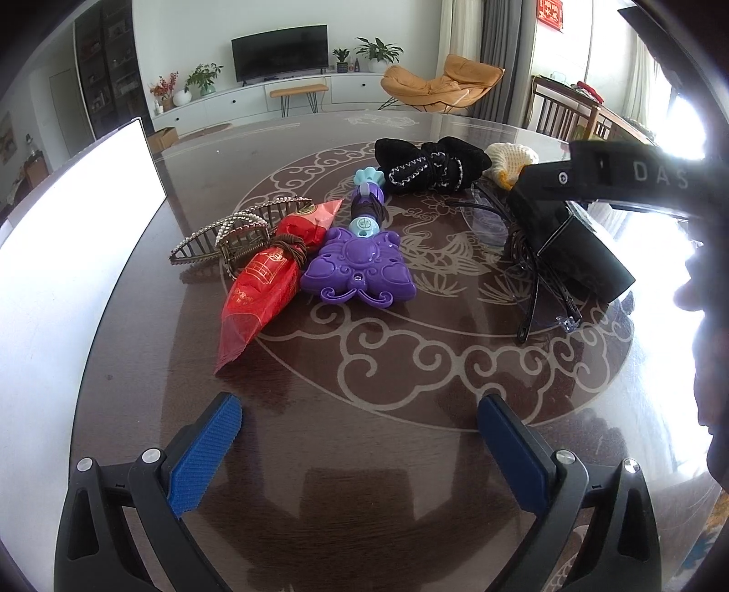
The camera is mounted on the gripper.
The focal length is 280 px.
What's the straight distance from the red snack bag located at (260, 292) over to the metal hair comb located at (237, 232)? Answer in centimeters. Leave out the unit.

4.6

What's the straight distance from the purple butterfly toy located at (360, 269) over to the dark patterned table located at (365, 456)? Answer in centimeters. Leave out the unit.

8.3

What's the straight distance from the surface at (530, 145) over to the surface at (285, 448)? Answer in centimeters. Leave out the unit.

54.8

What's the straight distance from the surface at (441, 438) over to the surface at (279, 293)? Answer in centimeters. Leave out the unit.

9.0

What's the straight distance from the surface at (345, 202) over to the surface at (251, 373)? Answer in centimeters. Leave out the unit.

14.2

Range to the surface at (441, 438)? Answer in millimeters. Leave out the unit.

103

